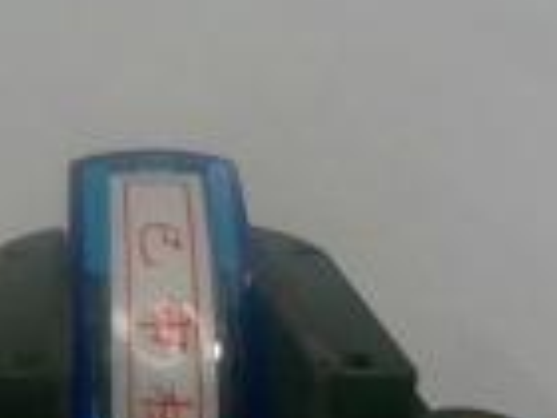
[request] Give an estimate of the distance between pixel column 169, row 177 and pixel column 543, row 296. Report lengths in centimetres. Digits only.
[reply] 12.3
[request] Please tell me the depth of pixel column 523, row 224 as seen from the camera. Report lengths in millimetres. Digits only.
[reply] 210
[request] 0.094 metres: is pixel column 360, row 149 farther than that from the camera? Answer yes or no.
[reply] Yes.
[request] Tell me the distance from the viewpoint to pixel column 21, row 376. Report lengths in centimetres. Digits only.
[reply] 7.3
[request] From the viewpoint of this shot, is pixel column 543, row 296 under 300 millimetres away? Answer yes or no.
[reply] Yes.
